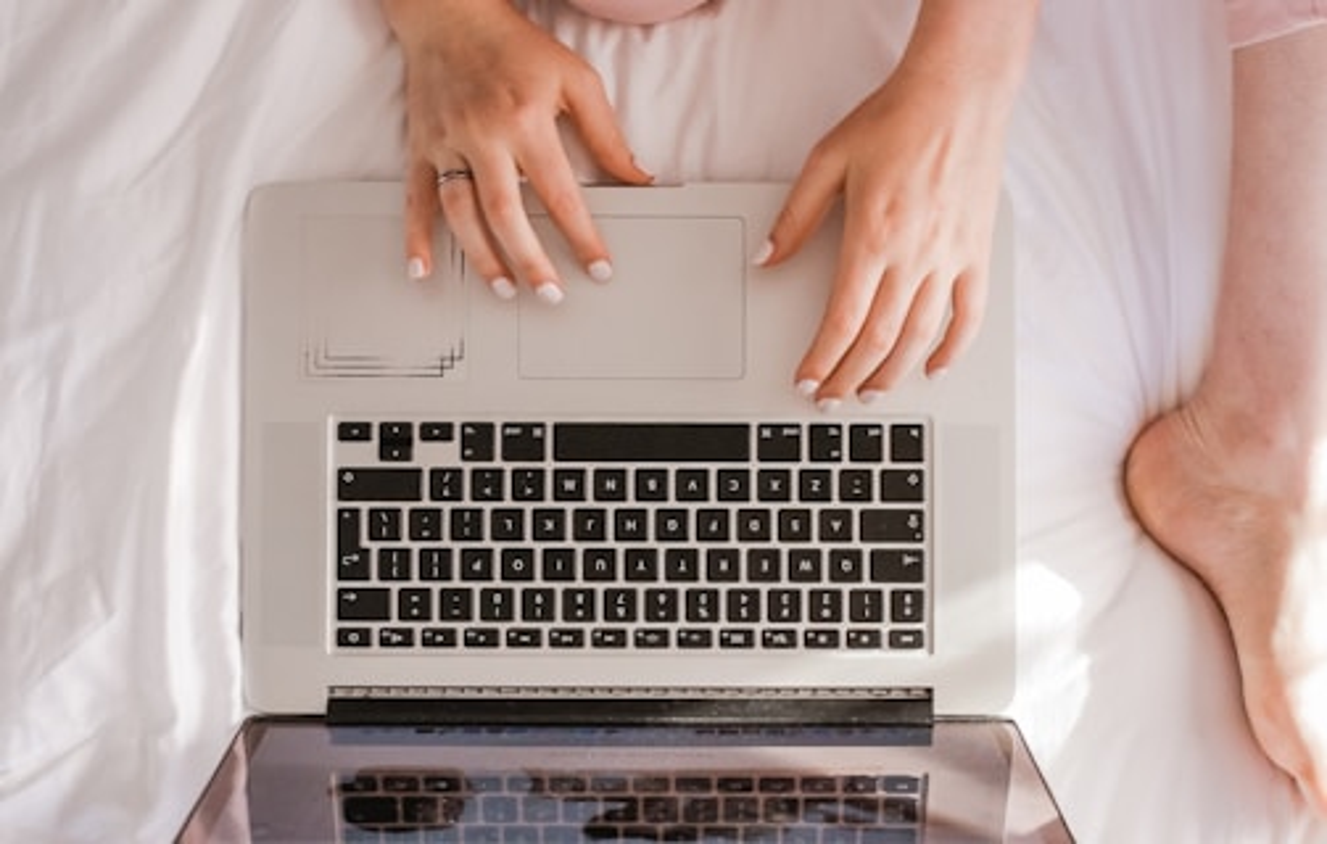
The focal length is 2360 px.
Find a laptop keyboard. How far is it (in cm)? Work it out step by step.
Position in the image: (631, 536)
Edge pixels: (336, 536), (927, 536)
Size in the image = 927 - 336 = 591 px
True size ≈ 27.4 cm
Distance from the camera = focal length × true size / size in the image = 2360 × 27.4 / 591 = 109.4 cm
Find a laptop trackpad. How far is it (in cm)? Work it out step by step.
Position in the image: (645, 304)
Edge pixels: (521, 338), (745, 272)
Size in the image = √((745 - 521)² + (338 - 272)²) = 234 px
True size ≈ 10.8 cm
Distance from the camera = focal length × true size / size in the image = 2360 × 10.8 / 234 = 108.9 cm
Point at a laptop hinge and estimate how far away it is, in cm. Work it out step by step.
Position in the image: (623, 708)
Edge pixels: (328, 708), (929, 708)
Size in the image = 929 - 328 = 601 px
True size ≈ 28.0 cm
Distance from the camera = focal length × true size / size in the image = 2360 × 28.0 / 601 = 110.0 cm
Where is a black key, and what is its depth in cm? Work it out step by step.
Position in the image: (650, 441)
Edge pixels: (555, 441), (750, 444)
Size in the image = √((750 - 555)² + (444 - 441)²) = 195 px
True size ≈ 9.0 cm
Distance from the camera = focal length × true size / size in the image = 2360 × 9.0 / 195 = 108.9 cm
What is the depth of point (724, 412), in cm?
109.5
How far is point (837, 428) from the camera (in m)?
1.09
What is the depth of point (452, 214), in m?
1.08
